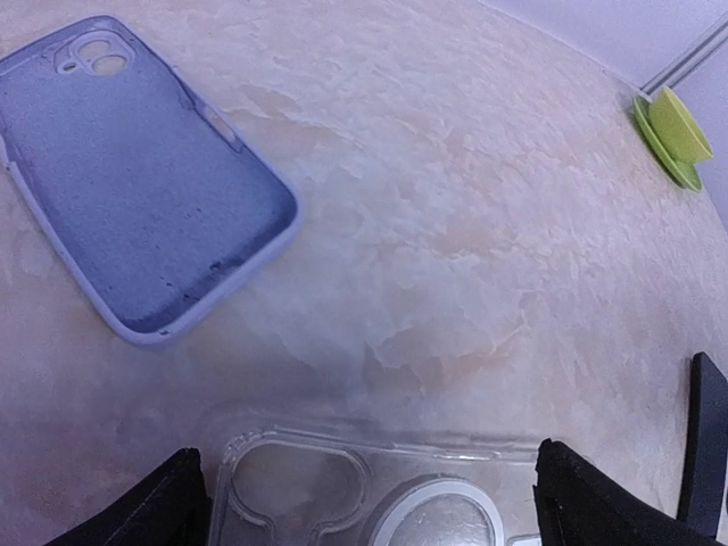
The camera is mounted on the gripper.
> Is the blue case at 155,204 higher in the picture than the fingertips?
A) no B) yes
B
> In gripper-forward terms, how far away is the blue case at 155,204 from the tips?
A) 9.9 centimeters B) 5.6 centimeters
B
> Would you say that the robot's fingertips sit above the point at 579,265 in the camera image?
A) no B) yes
A
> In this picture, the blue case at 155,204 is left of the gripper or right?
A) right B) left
B
